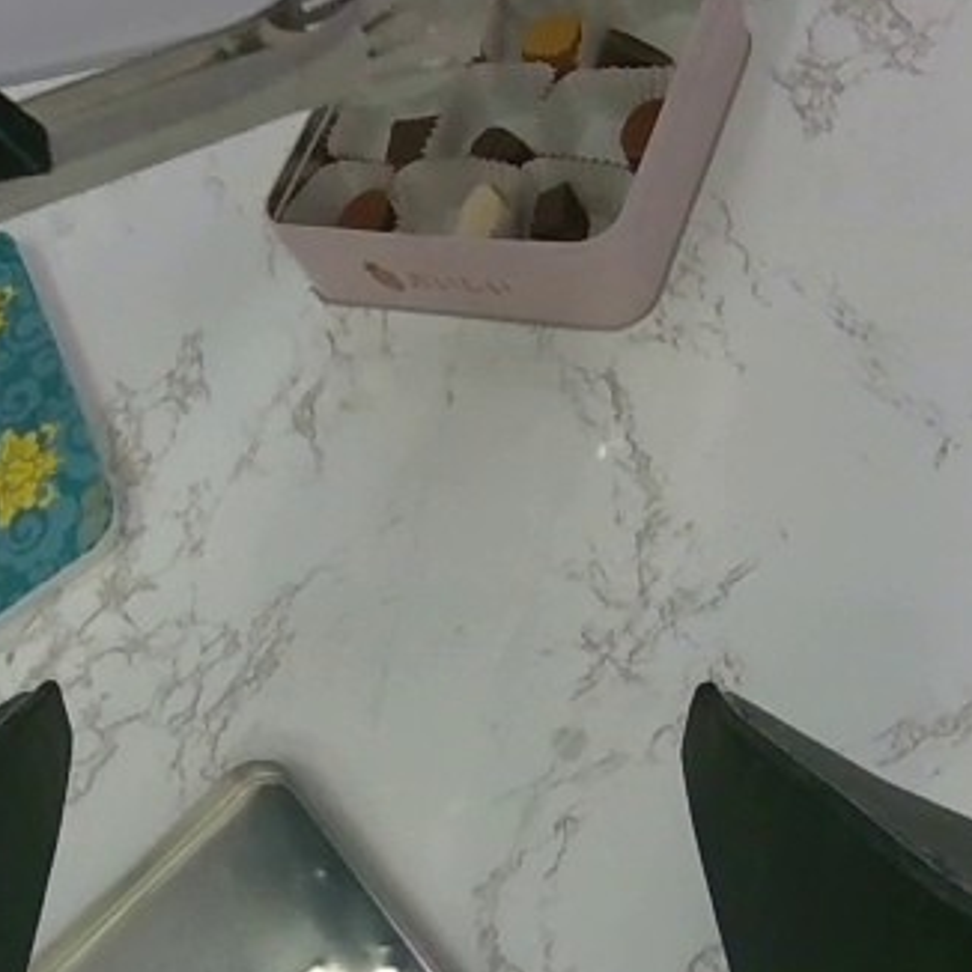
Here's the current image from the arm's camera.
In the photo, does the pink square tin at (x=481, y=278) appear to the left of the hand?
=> no
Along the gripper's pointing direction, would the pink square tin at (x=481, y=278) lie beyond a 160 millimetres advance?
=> yes
